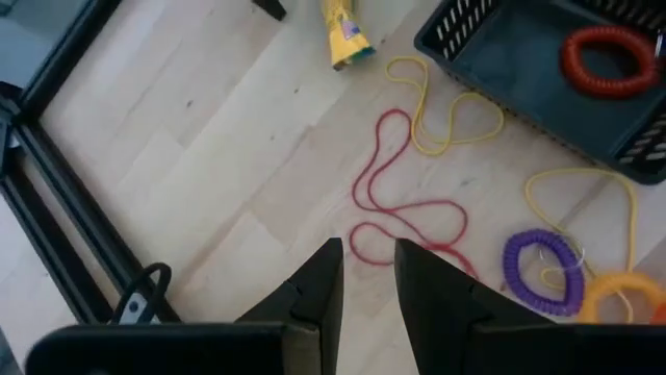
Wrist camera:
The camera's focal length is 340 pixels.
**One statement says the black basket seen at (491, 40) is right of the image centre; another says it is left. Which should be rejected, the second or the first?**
the second

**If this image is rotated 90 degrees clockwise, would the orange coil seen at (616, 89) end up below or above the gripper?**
below

